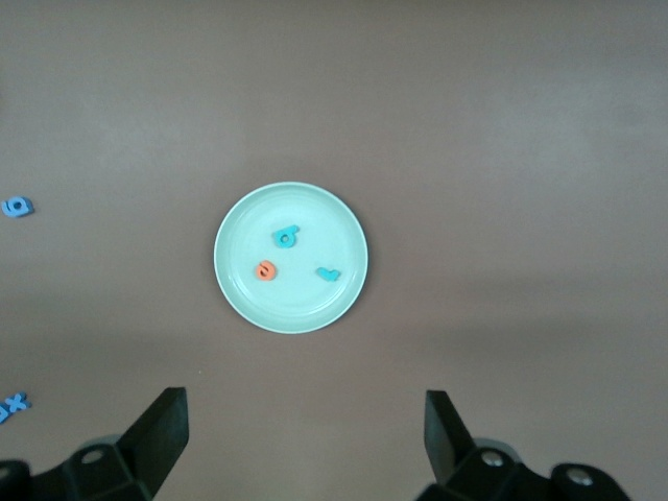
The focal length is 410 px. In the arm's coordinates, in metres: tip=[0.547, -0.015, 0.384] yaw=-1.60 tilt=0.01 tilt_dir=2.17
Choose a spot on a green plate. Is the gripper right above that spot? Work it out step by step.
Green plate: pixel (305, 297)
Going straight down, the gripper lands at: (327, 262)
Gap right in the image: about -0.032 m
Gap up in the image: about -0.049 m
Image right, in the arm's axes = (cos(yaw), sin(yaw)) = (cos(-1.60), sin(-1.60)) = (-0.029, -1.000)
Image up, in the arm's axes = (-sin(yaw), cos(yaw)) = (1.000, -0.029)
Move = gap right * image right + gap up * image up = -0.032 * (-0.029, -1.000) + (-0.049) * (1.000, -0.029) = (-0.048, 0.033) m
Goal = tip + move = (0.547, -0.015) + (-0.048, 0.033) = (0.499, 0.018) m
Length of the move = sqrt((-0.048)^2 + 0.033^2) = 0.058 m
Lined up (within 0.02 m)? 0.058 >= 0.02, so no
